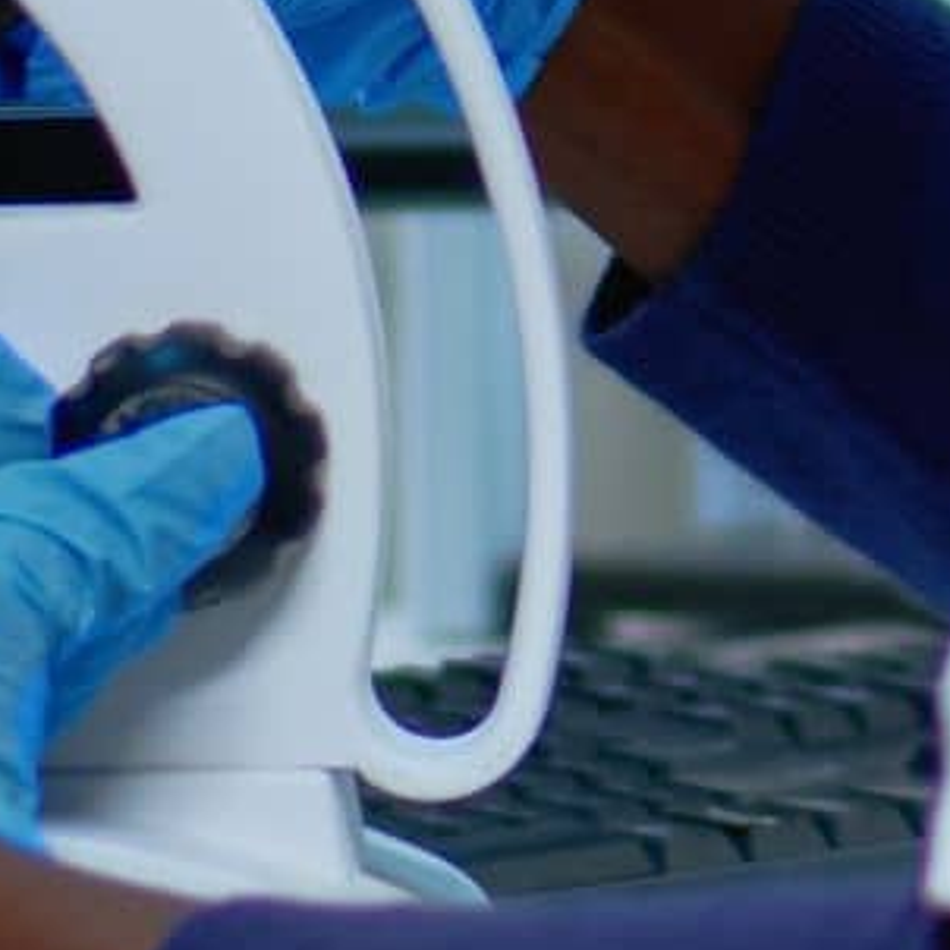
What distance separates the keyboard from the camera?
Answer: 1.45 meters
